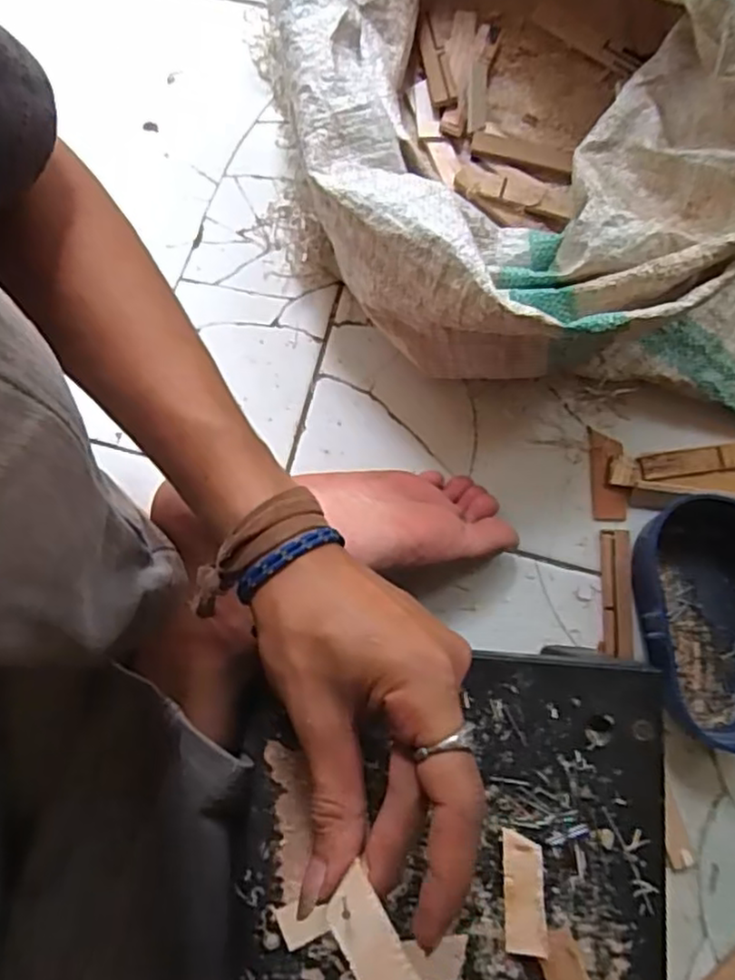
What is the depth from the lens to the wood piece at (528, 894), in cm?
32.3
